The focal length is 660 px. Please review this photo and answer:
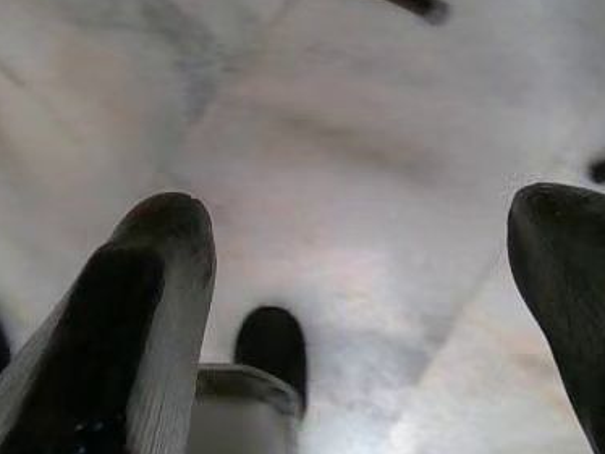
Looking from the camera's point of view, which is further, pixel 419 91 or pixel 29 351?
pixel 419 91

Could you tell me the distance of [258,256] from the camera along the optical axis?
65.9 cm

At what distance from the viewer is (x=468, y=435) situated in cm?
64.7

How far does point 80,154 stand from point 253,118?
0.600ft

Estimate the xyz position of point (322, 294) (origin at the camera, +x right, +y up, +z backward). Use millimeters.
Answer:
(20, -67, -656)

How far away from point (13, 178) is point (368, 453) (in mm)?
447

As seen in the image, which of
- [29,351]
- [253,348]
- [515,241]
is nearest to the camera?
[29,351]

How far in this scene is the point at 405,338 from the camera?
2.143 ft

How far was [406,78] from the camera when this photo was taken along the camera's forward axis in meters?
0.676

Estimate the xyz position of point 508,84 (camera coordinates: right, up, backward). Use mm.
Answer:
(219, 151, -681)

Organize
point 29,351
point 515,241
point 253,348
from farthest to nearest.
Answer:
point 253,348 > point 515,241 > point 29,351

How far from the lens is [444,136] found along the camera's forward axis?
67.2 cm

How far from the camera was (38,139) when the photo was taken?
26.31 inches

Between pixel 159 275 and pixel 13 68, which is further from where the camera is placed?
pixel 13 68

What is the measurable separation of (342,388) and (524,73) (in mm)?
378

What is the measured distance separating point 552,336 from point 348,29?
0.630m

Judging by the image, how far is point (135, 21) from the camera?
68.1 centimetres

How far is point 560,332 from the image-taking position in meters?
0.088

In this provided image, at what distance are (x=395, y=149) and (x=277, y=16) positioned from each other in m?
0.190

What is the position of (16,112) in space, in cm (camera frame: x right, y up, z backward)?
(-30.0, 12.0, -67.2)

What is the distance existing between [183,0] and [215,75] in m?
0.093

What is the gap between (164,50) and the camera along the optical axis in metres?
0.678
